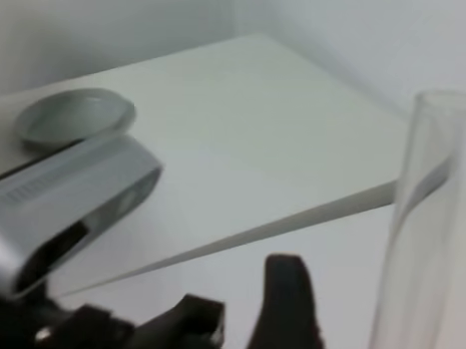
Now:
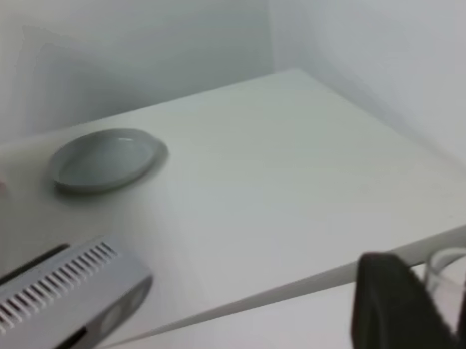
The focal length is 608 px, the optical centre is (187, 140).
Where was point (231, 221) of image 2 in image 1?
[200, 174]
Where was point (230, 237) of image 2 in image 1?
[199, 188]
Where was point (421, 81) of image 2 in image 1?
[379, 43]
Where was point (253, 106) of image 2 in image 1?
[218, 68]
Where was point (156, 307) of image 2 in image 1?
[129, 252]
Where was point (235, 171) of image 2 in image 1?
[202, 129]
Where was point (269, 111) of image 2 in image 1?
[233, 73]
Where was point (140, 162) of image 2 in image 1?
[109, 121]
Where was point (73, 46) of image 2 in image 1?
[37, 8]
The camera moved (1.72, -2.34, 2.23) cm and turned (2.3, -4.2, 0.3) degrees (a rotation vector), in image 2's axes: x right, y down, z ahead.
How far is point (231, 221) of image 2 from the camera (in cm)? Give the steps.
Match in image 1: (200, 174)
Lens distortion: small
Corrected for the turn = (200, 174) rotated by (-2.3, 4.2, -0.3) degrees = (245, 199)
Disparity in y = 199 - 221 = -22 px
Pixels from centre = 199 - 140 = 59 px
Depth = (focal length · move down - pixels from centre · move ahead) / disparity = (608 · (-2.34) - 59 · 2.23) / (-22) = (-1422.72 - 131.57) / (-22) = -1554.29 / (-22) = 70.6 cm
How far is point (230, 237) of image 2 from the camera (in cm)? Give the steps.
Match in image 1: (199, 188)
Lens distortion: small
Corrected for the turn = (199, 188) rotated by (-2.3, 4.2, -0.3) degrees = (244, 213)
Disparity in y = 213 - 237 = -24 px
Pixels from centre = 213 - 140 = 73 px
Depth = (focal length · move down - pixels from centre · move ahead) / disparity = (608 · (-2.34) - 73 · 2.23) / (-24) = (-1422.72 - 162.79) / (-24) = -1585.51 / (-24) = 66.1 cm
